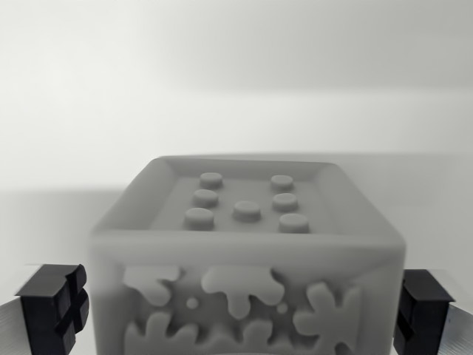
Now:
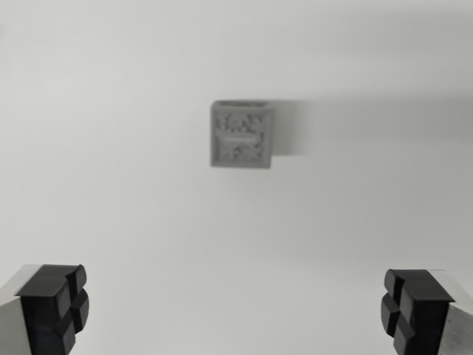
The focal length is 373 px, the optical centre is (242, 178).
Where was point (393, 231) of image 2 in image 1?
out of view
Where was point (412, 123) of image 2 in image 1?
out of view
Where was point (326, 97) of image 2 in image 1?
out of view
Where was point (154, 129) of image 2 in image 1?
out of view
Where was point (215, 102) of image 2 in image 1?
[155, 164]
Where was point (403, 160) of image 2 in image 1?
out of view
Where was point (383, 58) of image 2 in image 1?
out of view
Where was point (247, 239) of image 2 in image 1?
out of view
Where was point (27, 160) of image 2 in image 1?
out of view
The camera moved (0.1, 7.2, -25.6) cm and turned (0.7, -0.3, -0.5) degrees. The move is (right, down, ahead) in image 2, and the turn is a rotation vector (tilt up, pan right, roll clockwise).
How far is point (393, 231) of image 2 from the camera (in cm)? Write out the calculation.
Match in image 1: out of view, so can't triangulate
Depth ≈ 40.5 cm
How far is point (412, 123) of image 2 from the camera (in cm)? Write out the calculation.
Match in image 1: out of view, so can't triangulate
Depth ≈ 37.2 cm
